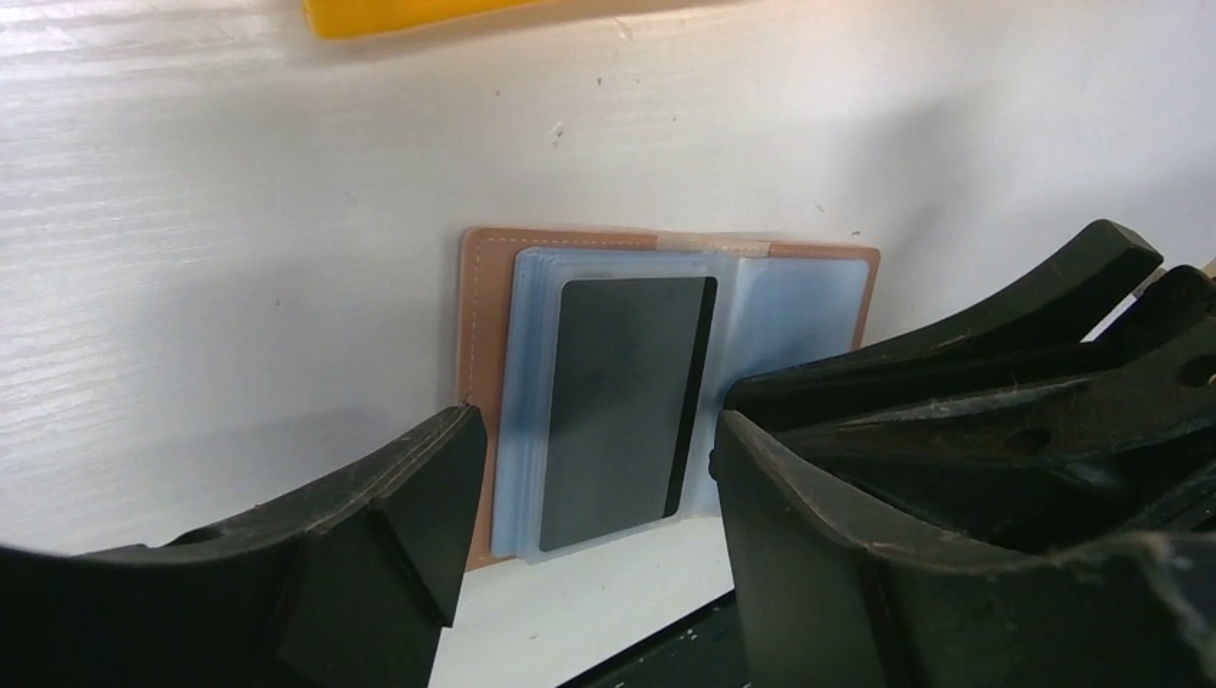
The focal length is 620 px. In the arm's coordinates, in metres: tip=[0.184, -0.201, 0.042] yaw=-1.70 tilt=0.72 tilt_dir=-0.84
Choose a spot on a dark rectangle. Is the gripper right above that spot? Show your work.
Dark rectangle: pixel (631, 321)
Going straight down, the gripper lands at: (546, 376)
Gap right in the image: about 0.026 m
Gap up in the image: about 0.012 m
Image right, in the arm's axes = (cos(yaw), sin(yaw)) = (cos(-1.70), sin(-1.70)) = (-0.129, -0.992)
Image up, in the arm's axes = (-sin(yaw), cos(yaw)) = (0.992, -0.129)
Move = gap right * image right + gap up * image up = 0.026 * (-0.129, -0.992) + 0.012 * (0.992, -0.129) = (0.009, -0.027) m
Goal = tip + move = (0.184, -0.201) + (0.009, -0.027) = (0.193, -0.228) m
Length of the move = sqrt(0.009^2 + (-0.027)^2) = 0.028 m
Lined up (within 0.02 m)? 0.028 >= 0.02, so no
